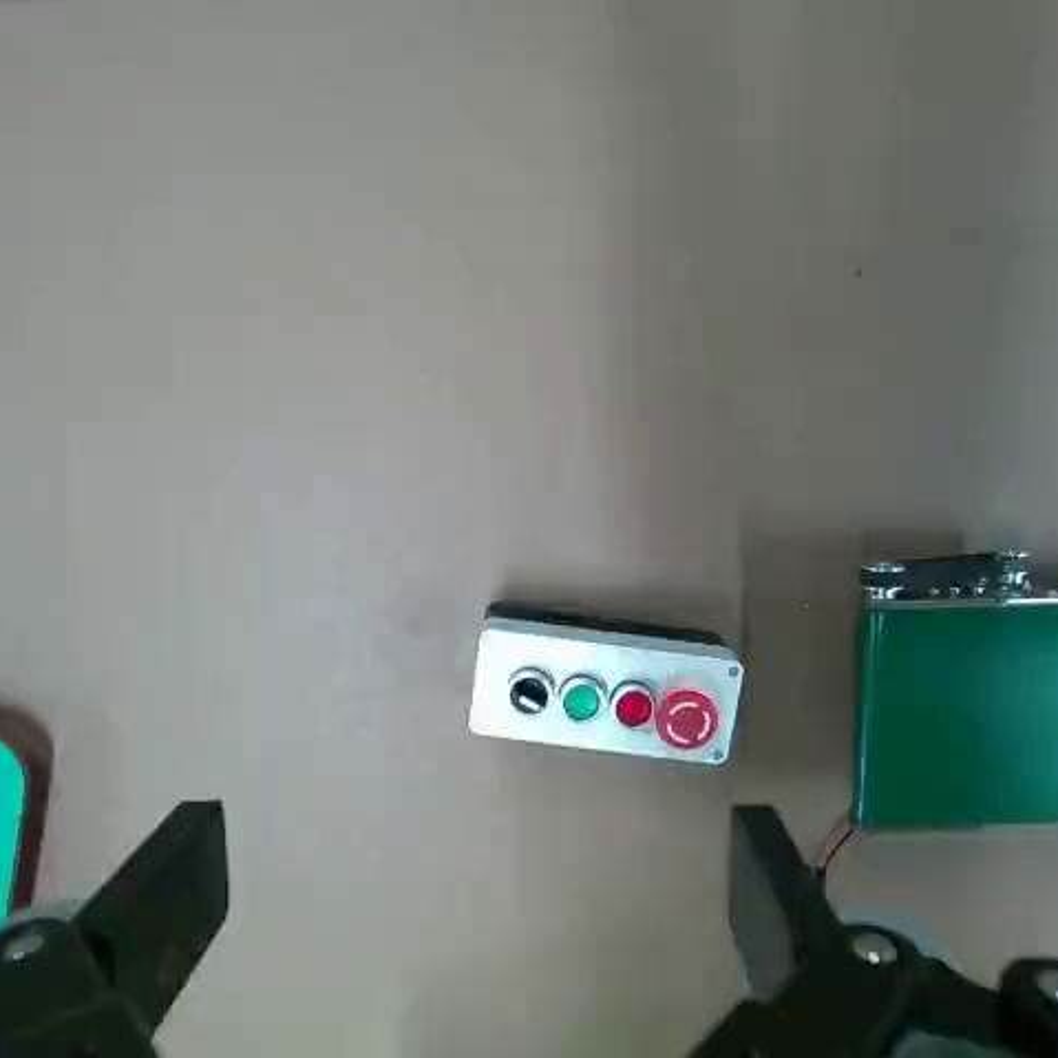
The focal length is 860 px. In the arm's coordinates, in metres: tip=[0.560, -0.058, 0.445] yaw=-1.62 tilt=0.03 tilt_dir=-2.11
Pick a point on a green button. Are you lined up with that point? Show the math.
Green button: pixel (582, 699)
Going straight down, the gripper lands at: (509, 521)
Error right in the image ≈ 0.044 m
Error up in the image ≈ -0.105 m
Image right, in the arm's axes = (cos(yaw), sin(yaw)) = (cos(-1.62), sin(-1.62)) = (-0.049, -0.999)
Image up, in the arm's axes = (-sin(yaw), cos(yaw)) = (0.999, -0.049)
Move = error right × image right + error up × image up = 0.044 × (-0.049, -0.999) + (-0.105) × (0.999, -0.049) = (-0.107, -0.039) m
New position = tip + move = (0.560, -0.058) + (-0.107, -0.039) = (0.453, -0.097) m
Length of the move = √((-0.107)² + (-0.039)²) = 0.114 m
Lined up (within 0.02 m)? 0.114 ≥ 0.02, so no
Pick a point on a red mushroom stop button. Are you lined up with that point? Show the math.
Red mushroom stop button: pixel (685, 721)
Going straight down, the gripper lands at: (509, 521)
Error right in the image ≈ 0.109 m
Error up in the image ≈ -0.117 m
Image right, in the arm's axes = (cos(yaw), sin(yaw)) = (cos(-1.62), sin(-1.62)) = (-0.049, -0.999)
Image up, in the arm's axes = (-sin(yaw), cos(yaw)) = (0.999, -0.049)
Move = error right × image right + error up × image up = 0.109 × (-0.049, -0.999) + (-0.117) × (0.999, -0.049) = (-0.122, -0.103) m
New position = tip + move = (0.560, -0.058) + (-0.122, -0.103) = (0.438, -0.161) m
Length of the move = √((-0.122)² + (-0.103)²) = 0.160 m
Lined up (within 0.02 m)? 0.160 ≥ 0.02, so no
